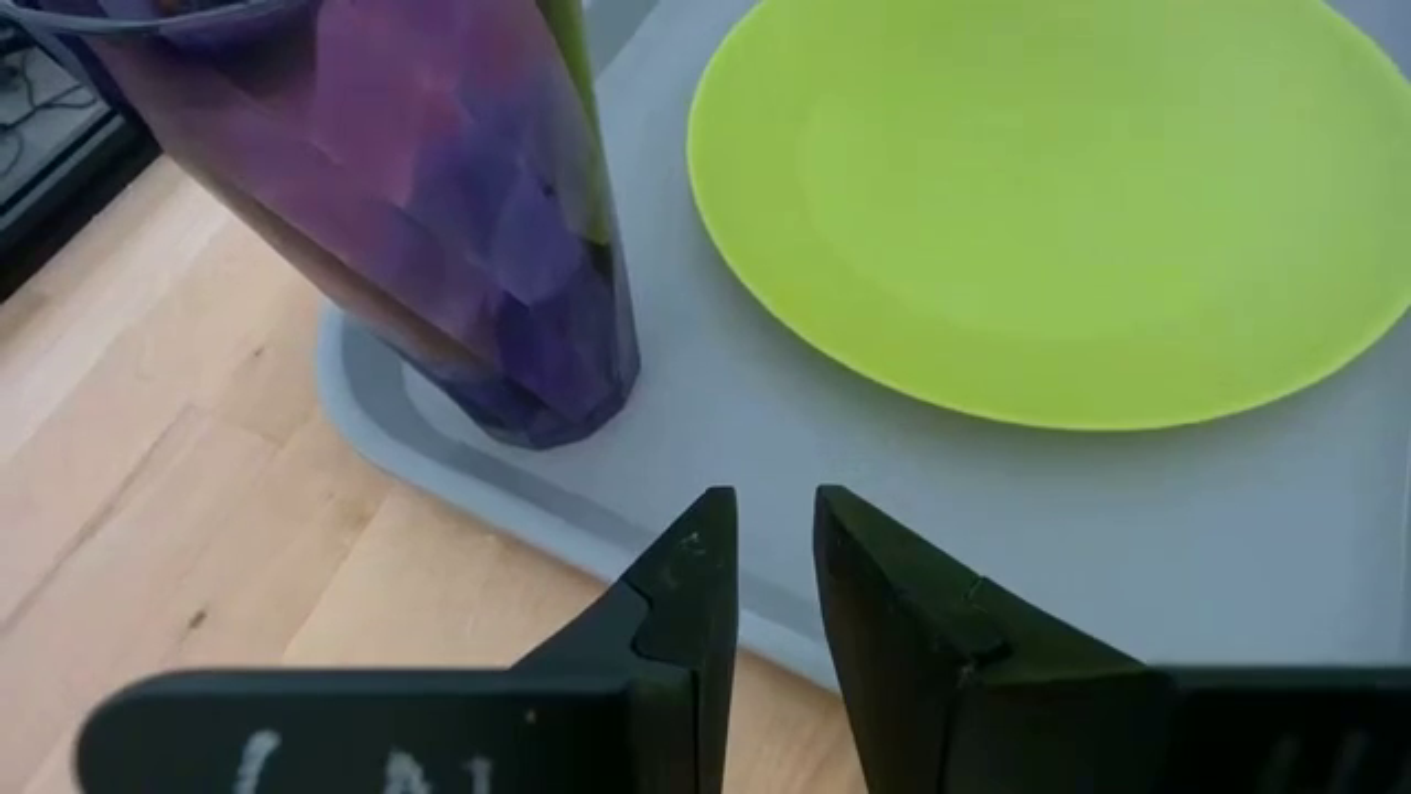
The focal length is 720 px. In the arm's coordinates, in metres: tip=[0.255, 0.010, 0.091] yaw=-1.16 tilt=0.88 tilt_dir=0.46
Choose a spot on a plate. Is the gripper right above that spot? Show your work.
Plate: pixel (1054, 201)
Spot straight below the gripper: (772, 648)
Gap right in the picture ≈ 0.108 m
Gap up in the picture ≈ 0.152 m
Picture right, in the arm's axes = (cos(yaw), sin(yaw)) = (cos(-1.16), sin(-1.16)) = (0.399, -0.917)
Picture up, in the arm's axes = (-sin(yaw), cos(yaw)) = (0.917, 0.399)
Move = gap right × picture right + gap up × picture up = 0.108 × (0.399, -0.917) + 0.152 × (0.917, 0.399) = (0.182, -0.038) m
Target = tip + move = (0.255, 0.010) + (0.182, -0.038) = (0.437, -0.028) m
Length of the move = √(0.182² + (-0.038)²) = 0.186 m
Lined up (within 0.02 m)? 0.186 ≥ 0.02, so no
